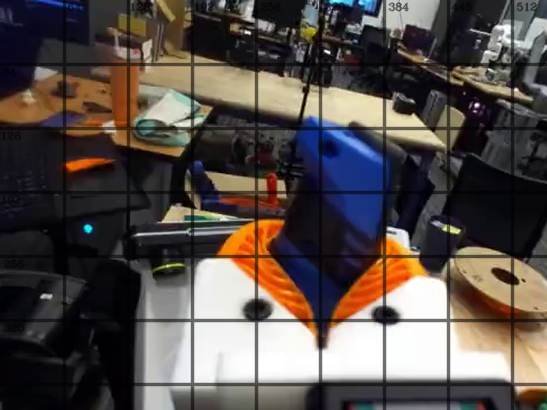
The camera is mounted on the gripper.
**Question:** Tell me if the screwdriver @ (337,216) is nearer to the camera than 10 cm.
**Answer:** no

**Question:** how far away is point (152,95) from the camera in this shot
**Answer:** 177 cm

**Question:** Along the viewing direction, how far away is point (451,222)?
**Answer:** 85 cm

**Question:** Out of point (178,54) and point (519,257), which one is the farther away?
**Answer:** point (178,54)

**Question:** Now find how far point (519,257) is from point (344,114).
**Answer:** 109 cm

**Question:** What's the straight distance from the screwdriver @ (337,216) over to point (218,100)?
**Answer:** 209 cm

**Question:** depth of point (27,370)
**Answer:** 32 cm

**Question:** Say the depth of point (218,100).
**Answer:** 217 cm

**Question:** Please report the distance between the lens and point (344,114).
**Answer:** 220 cm

